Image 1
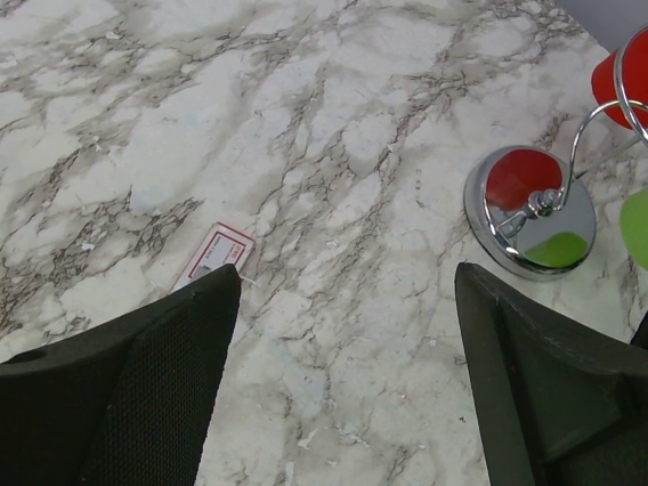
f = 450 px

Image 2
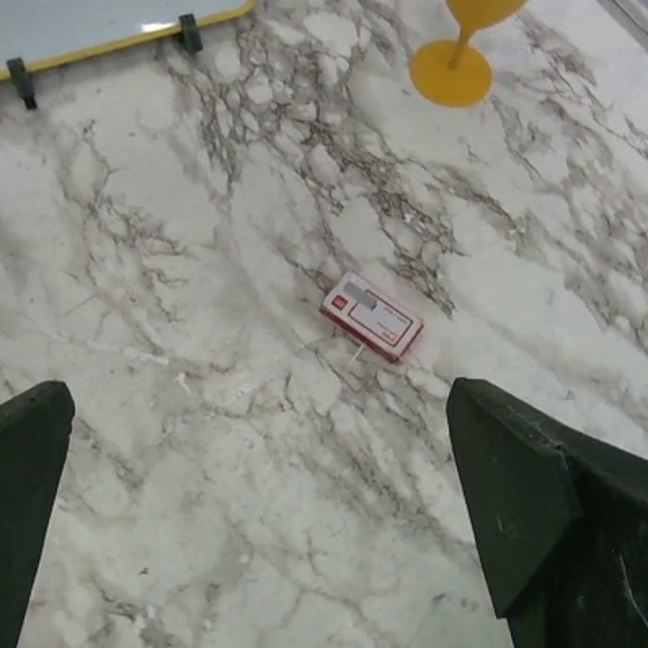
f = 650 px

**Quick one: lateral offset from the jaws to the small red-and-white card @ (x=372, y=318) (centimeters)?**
Around 7.2 centimeters right.

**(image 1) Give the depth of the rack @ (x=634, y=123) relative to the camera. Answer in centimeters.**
About 30.1 centimeters from the camera.

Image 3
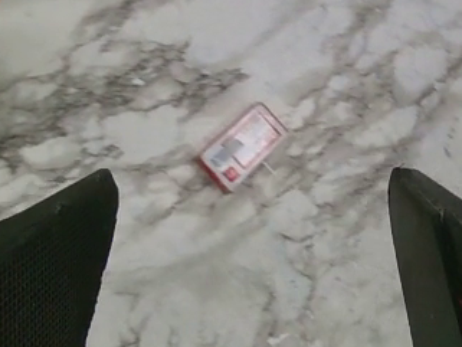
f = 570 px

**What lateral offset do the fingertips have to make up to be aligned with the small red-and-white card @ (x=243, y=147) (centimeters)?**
Roughly 1.9 centimeters left for the small red-and-white card @ (x=243, y=147).

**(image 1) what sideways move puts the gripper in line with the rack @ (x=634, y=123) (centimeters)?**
18.9 centimeters right, more or less.

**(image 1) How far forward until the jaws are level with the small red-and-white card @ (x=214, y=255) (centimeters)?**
Around 12.2 centimeters forward.

